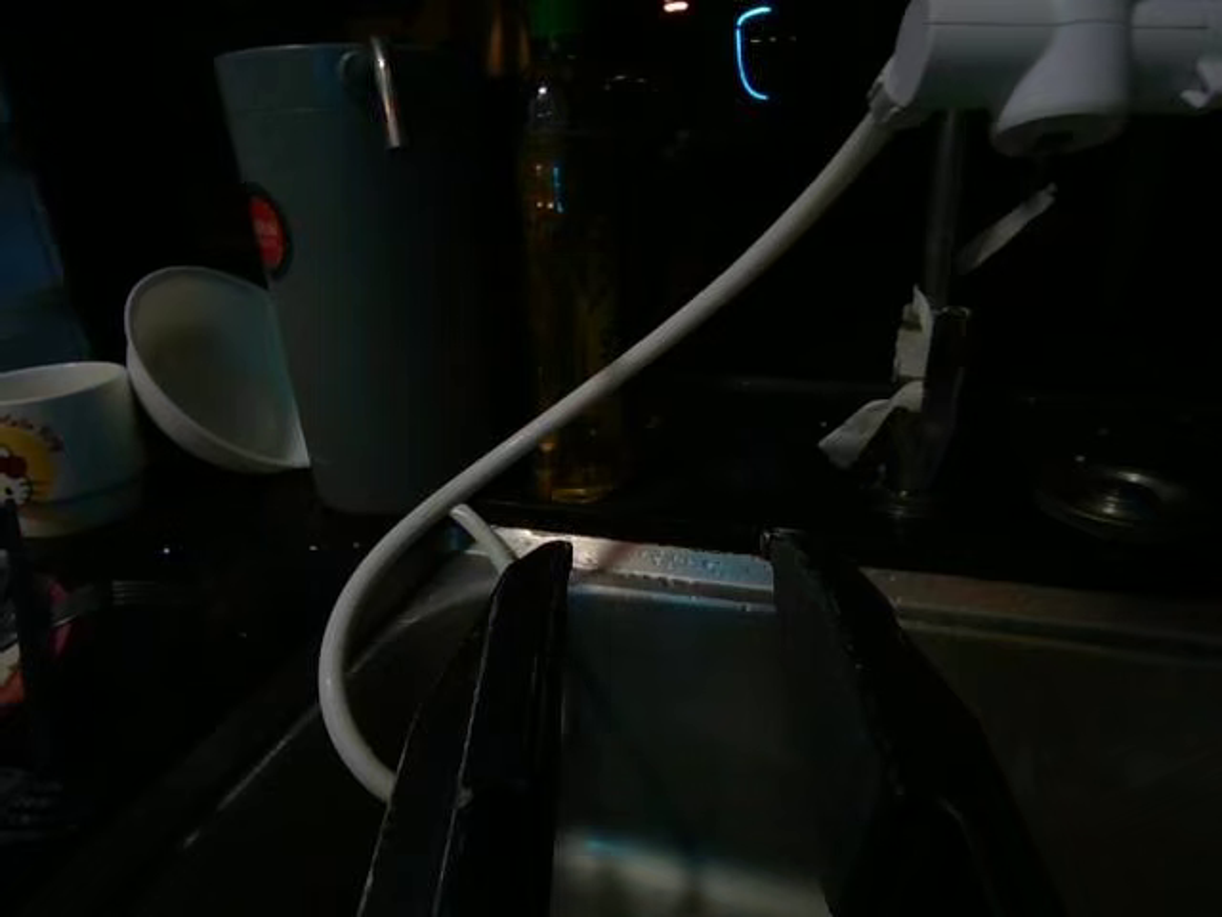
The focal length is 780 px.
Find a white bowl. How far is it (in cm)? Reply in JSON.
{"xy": [205, 358], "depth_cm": 48.8}
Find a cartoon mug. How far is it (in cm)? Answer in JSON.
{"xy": [69, 438], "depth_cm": 40.5}
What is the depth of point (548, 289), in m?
0.41
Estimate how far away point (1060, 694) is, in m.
0.36
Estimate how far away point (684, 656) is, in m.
0.42
